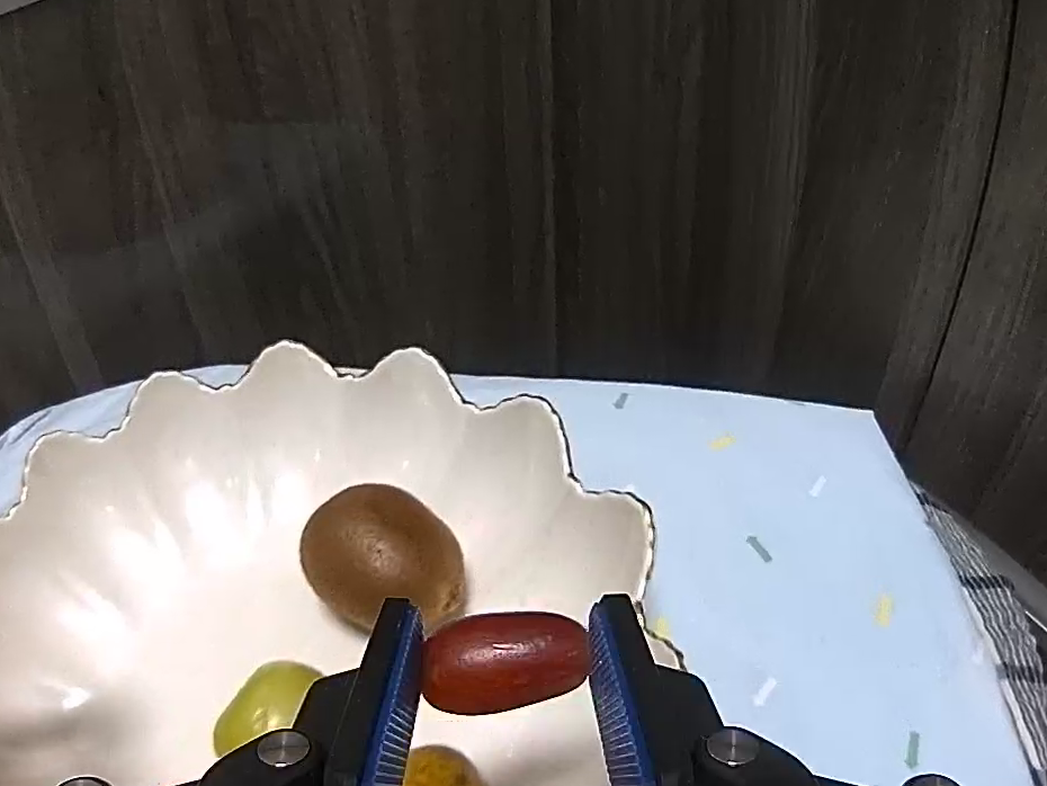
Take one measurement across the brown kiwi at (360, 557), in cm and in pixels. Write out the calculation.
Actual size ≈ 6.0 cm
Edges: (300, 557), (463, 557)
Apparent size = 463 − 300 = 163 px
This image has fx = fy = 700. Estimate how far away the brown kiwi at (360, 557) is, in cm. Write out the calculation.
Distance from the camera = focal length × actual size / apparent size = 700 × 6.0 / 163 = 25.8 cm
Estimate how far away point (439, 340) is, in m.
0.64
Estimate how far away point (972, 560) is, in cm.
27.1
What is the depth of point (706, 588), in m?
0.28
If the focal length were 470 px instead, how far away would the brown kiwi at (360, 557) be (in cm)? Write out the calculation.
Distance from the camera = focal length × actual size / apparent size = 470 × 6.0 / 163 = 17.3 cm
